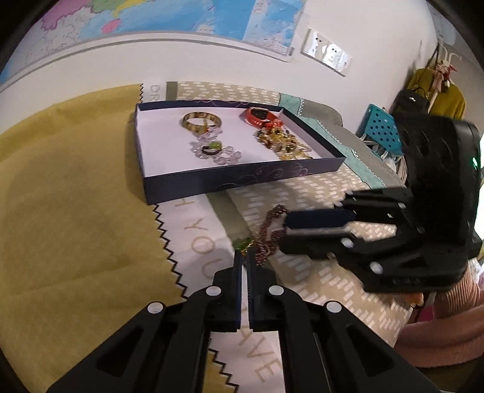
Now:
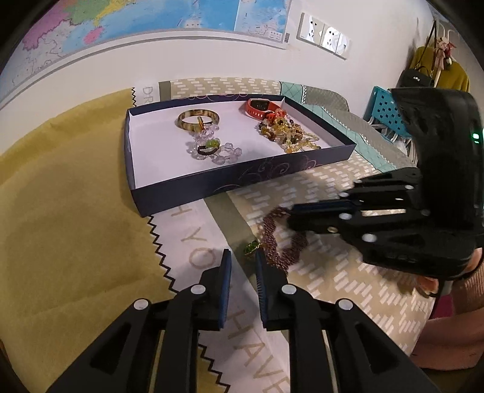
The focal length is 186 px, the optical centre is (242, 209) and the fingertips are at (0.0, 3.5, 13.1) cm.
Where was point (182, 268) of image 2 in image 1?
[185, 253]
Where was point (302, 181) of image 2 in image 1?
[294, 186]
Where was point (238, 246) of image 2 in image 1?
[236, 239]
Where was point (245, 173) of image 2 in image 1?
[243, 174]
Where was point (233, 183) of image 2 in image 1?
[233, 182]
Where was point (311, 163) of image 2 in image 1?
[302, 171]
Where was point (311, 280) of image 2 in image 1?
[299, 272]
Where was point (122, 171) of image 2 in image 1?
[129, 160]
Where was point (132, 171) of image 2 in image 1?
[141, 162]
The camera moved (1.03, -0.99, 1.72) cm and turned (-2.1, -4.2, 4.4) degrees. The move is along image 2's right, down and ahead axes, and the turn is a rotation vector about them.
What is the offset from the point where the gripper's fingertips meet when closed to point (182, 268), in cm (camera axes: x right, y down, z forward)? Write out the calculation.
Match in image 1: (185, 253)
Lens distortion: too large to triangulate
Depth ≈ 11.9 cm
Right of the camera ≈ -4.1 cm
Down from the camera ≈ 4.1 cm
From the fingertips = (right, down, depth) - fingertips = (-4.1, 4.1, 11.9) - (0.0, 3.5, 13.1) = (-4.1, 0.6, -1.2) cm
Would closing now pinch that exact spot? maybe
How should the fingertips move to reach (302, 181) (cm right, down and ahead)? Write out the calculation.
Match in image 1: (294, 186)
Lens distortion: small
Without the rotation = (294, 186) rotated by (2.1, 4.2, -4.4) degrees = (307, 174)
Parallax in y = 174 - 181 = -7 px, too small to triangulate
Depth ≈ 20.0 cm
Right of the camera ≈ 6.8 cm
Down from the camera ≈ -3.1 cm
From the fingertips = (right, down, depth) - fingertips = (6.8, -3.1, 20.0) - (0.0, 3.5, 13.1) = (6.8, -6.6, 6.9) cm
Would closing now pinch that exact spot? no
